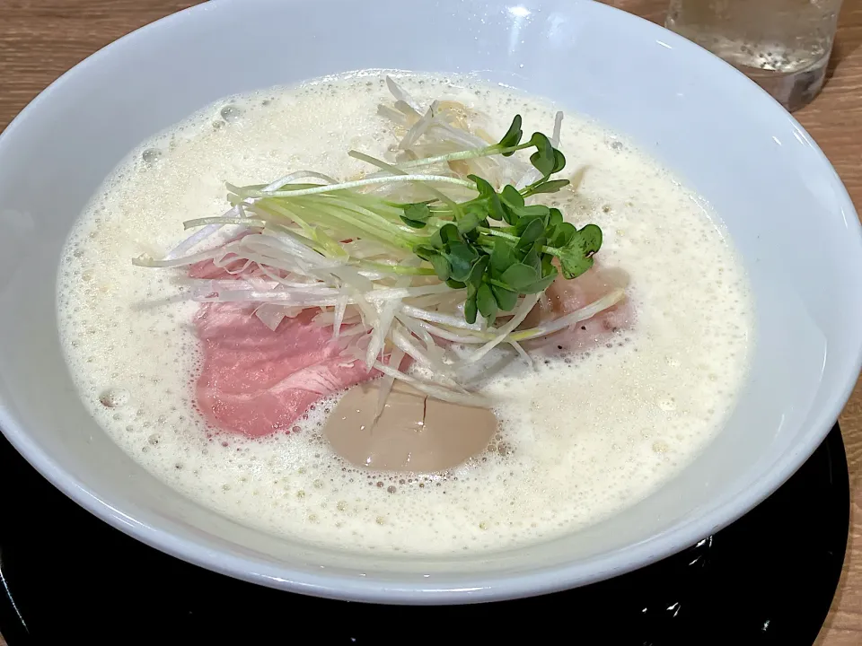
### Report the depth value at the pink pork chashu slice near (x=264, y=364). A rough figure will do. Tell me briefly.
0.31 m from the camera.

### Checking: how far is pixel (x=120, y=386) from my camera right now? A rough figure will do. Tell me briefly.
Looks like 0.30 m.

### The pink pork chashu slice near (x=264, y=364) from pixel (x=117, y=277), distance? A rough figure will do. Tell me briefly.
That's roughly 0.05 m.

### how far between pixel (x=120, y=386) and pixel (x=600, y=408)
A rough figure will do. Tell me briefly.
That's roughly 0.12 m.

### How far is pixel (x=117, y=277) from me, looking through this camera? A rough figure will do. Tell me briefly.
Maybe 0.33 m.

### Say the depth of pixel (x=550, y=309). A rough figure will do. Tell me briefly.
Around 0.31 m.

### What's the depth of pixel (x=600, y=408) in this frame? A rough figure will do. Tell me briefly.
Roughly 0.30 m.

